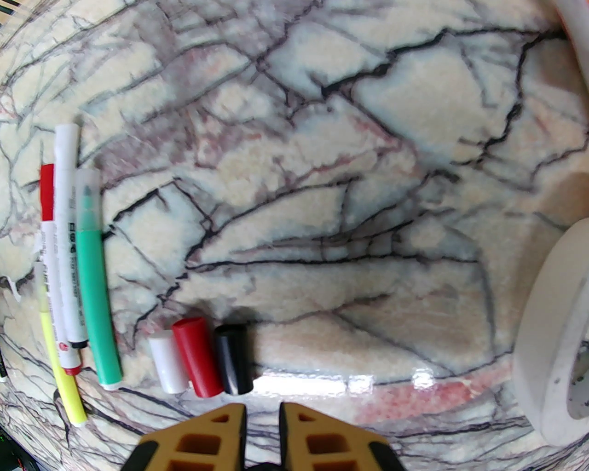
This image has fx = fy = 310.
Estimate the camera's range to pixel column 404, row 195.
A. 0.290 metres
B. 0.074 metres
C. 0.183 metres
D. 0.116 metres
D
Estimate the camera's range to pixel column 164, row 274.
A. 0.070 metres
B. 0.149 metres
B
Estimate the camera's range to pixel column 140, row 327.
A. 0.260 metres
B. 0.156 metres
B
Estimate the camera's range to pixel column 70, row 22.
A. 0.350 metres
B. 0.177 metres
B
